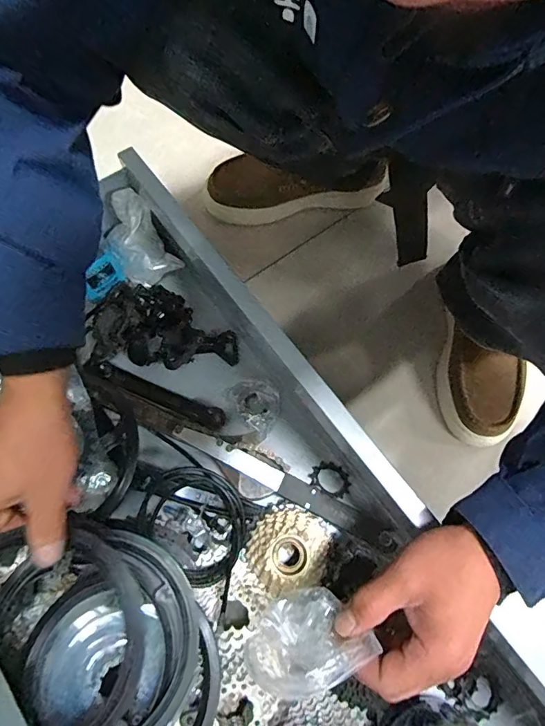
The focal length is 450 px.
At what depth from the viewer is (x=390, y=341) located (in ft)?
2.097

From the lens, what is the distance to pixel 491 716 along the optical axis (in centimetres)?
46.4

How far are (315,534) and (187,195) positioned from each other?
1.773 feet

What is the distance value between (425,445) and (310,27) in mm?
490

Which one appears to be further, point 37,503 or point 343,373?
point 343,373

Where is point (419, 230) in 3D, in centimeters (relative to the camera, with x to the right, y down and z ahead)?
(15.0, -13.5, 45.6)

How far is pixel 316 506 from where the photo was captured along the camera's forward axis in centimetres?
51.3

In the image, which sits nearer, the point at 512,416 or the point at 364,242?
the point at 512,416

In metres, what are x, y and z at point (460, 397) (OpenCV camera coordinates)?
(0.238, 0.044, 0.566)

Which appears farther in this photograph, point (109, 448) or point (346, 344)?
point (346, 344)

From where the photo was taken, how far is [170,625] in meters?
0.400

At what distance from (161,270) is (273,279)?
0.161 meters

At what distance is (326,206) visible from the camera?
643 millimetres

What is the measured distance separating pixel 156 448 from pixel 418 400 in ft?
1.144

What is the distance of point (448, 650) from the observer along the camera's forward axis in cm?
29.5

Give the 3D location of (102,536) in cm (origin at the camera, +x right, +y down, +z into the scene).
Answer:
(-15.3, 15.7, 40.2)

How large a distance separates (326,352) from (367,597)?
1.186 feet

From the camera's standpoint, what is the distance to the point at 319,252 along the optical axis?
0.677 metres

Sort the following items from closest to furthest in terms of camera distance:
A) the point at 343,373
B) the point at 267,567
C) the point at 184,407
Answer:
the point at 267,567, the point at 184,407, the point at 343,373

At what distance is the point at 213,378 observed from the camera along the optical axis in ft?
1.870

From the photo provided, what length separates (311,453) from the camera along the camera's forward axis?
1.798 ft

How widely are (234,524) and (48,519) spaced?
20.3cm

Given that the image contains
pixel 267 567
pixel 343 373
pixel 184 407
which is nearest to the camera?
pixel 267 567
